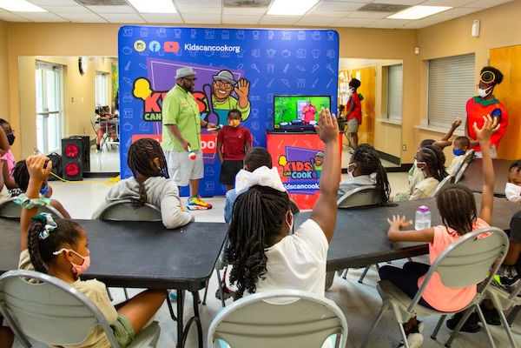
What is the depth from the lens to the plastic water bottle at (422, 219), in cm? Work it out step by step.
Opposite edges: (422, 205), (422, 229)
True span across the view ≈ 12.5 cm
Span in pixels = 229 - 205 = 24 px
Focal length ≈ 480 px
Depth = focal length × true span / span in pixels = 480 × 12.5 / 24 = 250.0 cm
